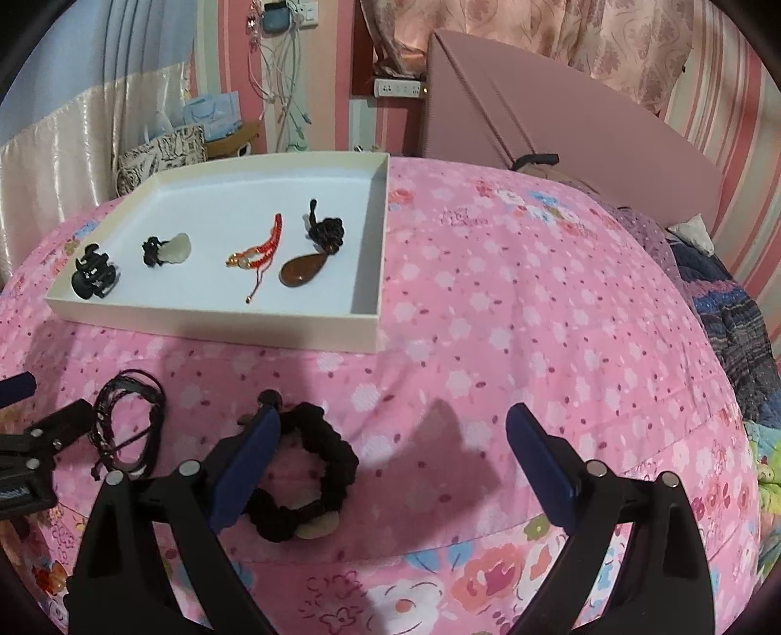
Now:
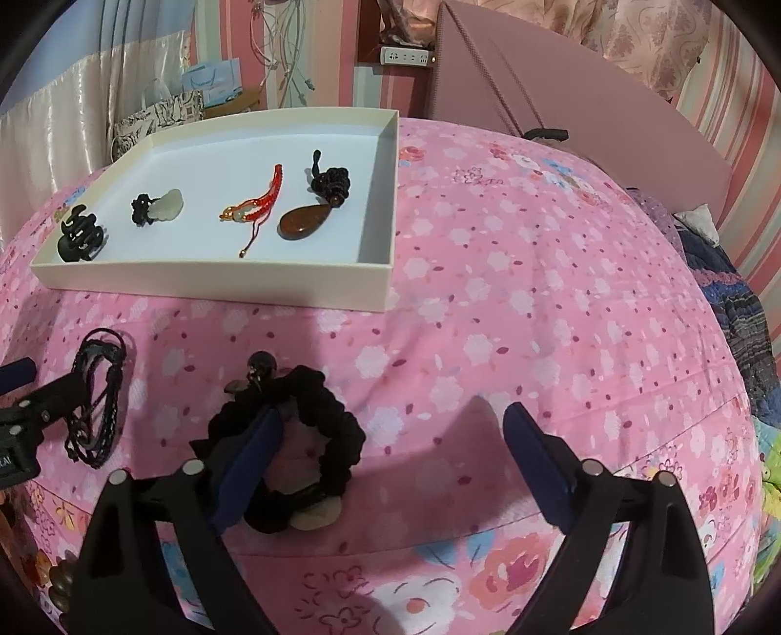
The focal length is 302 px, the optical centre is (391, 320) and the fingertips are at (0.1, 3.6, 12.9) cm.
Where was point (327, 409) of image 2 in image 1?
[326, 438]
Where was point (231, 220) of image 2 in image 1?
[236, 266]
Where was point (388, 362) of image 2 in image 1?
[379, 397]
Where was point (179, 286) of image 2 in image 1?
[192, 329]
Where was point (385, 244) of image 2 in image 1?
[374, 295]
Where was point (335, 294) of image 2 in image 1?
[331, 338]
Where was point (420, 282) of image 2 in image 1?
[407, 325]
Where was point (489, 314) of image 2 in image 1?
[469, 351]
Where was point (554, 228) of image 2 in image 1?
[534, 265]
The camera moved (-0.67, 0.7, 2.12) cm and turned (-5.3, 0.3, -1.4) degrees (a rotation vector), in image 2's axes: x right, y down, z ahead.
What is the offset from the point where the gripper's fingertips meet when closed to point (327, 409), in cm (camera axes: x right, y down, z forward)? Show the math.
In image 1: (326, 438)
Lens distortion: small
Without the rotation = (326, 438) rotated by (5.3, -0.3, 1.4) degrees = (324, 405)
Disparity in y = 405 − 409 = -4 px, too small to triangulate
Depth by eye ≈ 10.8 cm
Right of the camera ≈ -2.4 cm
Down from the camera ≈ 3.3 cm
Offset = (right, down, depth) − fingertips = (-2.4, 3.3, 10.8) − (0.1, 3.6, 12.9) = (-2.5, -0.3, -2.1) cm
Between the fingers? maybe
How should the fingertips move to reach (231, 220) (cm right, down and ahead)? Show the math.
In image 1: (236, 266)
Lens distortion: too large to triangulate
Depth by eye ≈ 18.5 cm
Right of the camera ≈ -11.4 cm
Down from the camera ≈ -7.1 cm
Offset = (right, down, depth) − fingertips = (-11.4, -7.1, 18.5) − (0.1, 3.6, 12.9) = (-11.5, -10.7, 5.6) cm
Between the fingers? no
